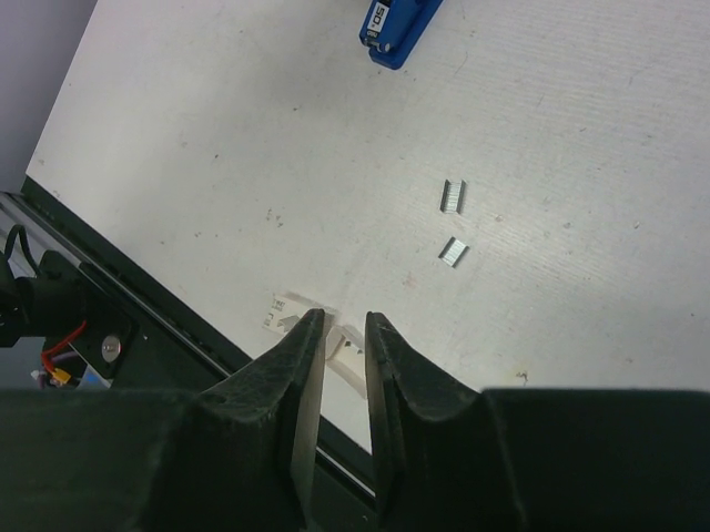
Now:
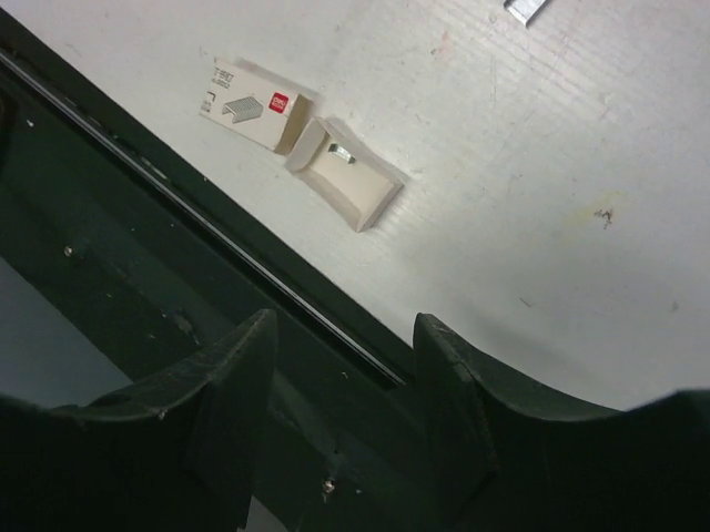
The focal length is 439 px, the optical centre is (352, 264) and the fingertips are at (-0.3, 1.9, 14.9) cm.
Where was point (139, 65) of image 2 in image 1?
[223, 297]
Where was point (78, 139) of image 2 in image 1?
[174, 345]
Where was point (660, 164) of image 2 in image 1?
[546, 341]
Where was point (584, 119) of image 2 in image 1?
[495, 317]
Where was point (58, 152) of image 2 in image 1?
[159, 355]
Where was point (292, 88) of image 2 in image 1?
[321, 307]
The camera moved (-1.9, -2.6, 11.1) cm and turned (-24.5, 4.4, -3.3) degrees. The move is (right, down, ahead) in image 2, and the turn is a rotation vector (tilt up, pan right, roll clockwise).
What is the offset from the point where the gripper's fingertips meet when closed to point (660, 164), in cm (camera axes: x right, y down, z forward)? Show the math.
Match in image 1: (546, 341)
Lens distortion: small
With the camera's turn undone = (546, 341) rotated by (24.5, -4.4, 3.3) degrees = (509, 161)
Disparity in x = 509 - 660 = -151 px
Pixels from centre = 509 - 352 = 157 px
Depth = (focal length · move right - pixels from centre · move ahead) / disparity = (439 · (-1.9) - 157 · 11.1) / (-151) = (-834.1 - 1742.7) / (-151) = -2576.8 / (-151) = 17.1 cm
Right of the camera ≈ 12.2 cm
Down from the camera ≈ -3.9 cm
Offset = (right, down, depth) - fingertips = (12.2, -3.9, 17.1) - (-0.3, 1.9, 14.9) = (12.5, -5.8, 2.2) cm
Between the fingers? no
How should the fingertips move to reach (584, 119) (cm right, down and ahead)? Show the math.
Match in image 1: (495, 317)
Lens distortion: small
With the camera's turn undone = (495, 317) rotated by (24.5, -4.4, 3.3) degrees = (465, 133)
Disparity in x = 465 - 584 = -119 px
Pixels from centre = 465 - 352 = 113 px
Depth = (focal length · move right - pixels from centre · move ahead) / disparity = (439 · (-1.9) - 113 · 11.1) / (-119) = (-834.1 - 1254.3) / (-119) = -2088.4 / (-119) = 17.5 cm
Right of the camera ≈ 9.4 cm
Down from the camera ≈ -5.9 cm
Offset = (right, down, depth) - fingertips = (9.4, -5.9, 17.5) - (-0.3, 1.9, 14.9) = (9.7, -7.8, 2.6) cm
Between the fingers? no
